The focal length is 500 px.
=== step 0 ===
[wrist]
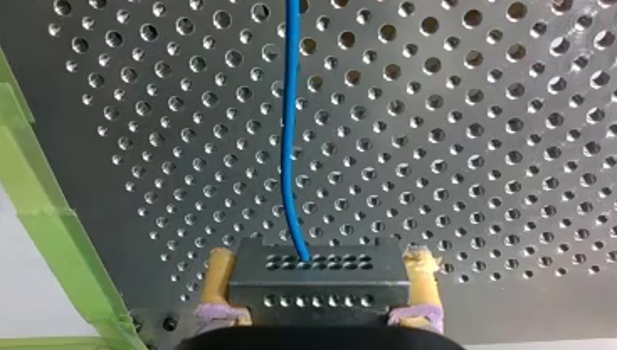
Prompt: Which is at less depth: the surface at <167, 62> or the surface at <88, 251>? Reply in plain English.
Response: That would be the surface at <167, 62>.

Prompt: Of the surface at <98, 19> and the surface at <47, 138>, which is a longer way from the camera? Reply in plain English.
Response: The surface at <47, 138> is farther.

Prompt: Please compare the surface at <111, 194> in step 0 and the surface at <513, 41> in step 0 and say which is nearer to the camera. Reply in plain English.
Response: The surface at <513, 41> in step 0 is the nearer one.

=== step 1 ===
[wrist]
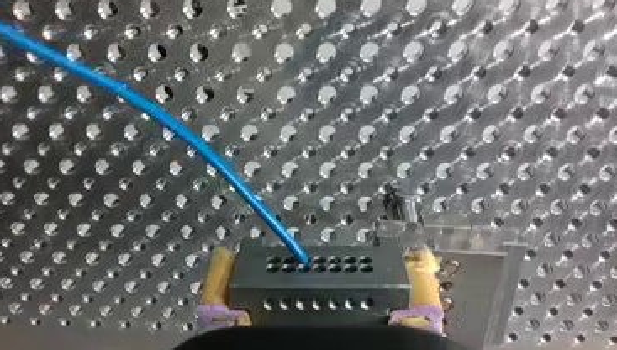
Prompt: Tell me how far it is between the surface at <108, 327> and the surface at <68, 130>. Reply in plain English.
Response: Around 134 mm, point to point.

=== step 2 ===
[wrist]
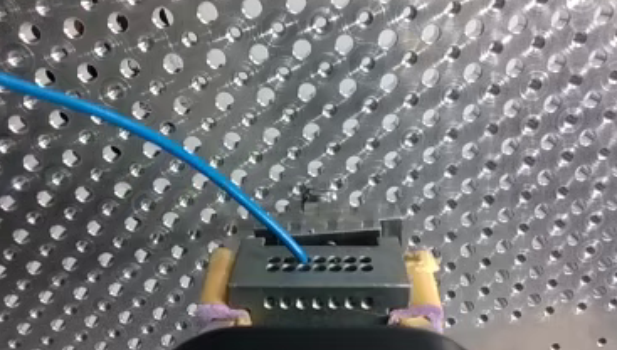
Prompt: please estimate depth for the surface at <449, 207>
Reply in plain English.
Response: Looks like 277 mm.

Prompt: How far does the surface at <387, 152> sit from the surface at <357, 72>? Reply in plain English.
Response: Straight line: 44 mm.

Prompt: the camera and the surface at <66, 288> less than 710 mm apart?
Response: Yes.

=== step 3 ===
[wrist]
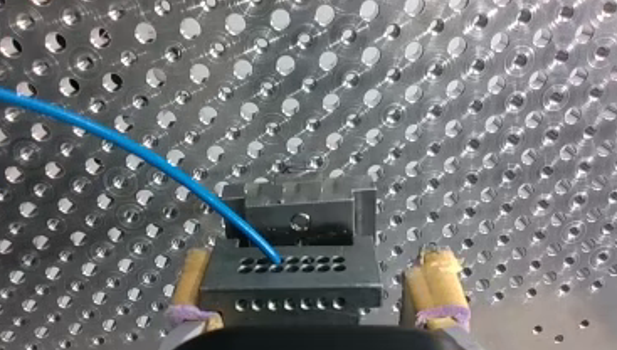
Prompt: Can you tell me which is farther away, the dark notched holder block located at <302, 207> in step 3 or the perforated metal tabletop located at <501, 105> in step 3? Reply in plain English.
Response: The perforated metal tabletop, it's more distant.

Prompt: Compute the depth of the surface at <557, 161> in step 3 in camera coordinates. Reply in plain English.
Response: 269 mm, roughly.

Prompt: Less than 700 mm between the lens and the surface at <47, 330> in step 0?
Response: Yes.

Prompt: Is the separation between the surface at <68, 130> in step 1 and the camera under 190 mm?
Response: No.

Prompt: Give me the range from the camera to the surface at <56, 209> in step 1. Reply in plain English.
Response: Close to 287 mm.

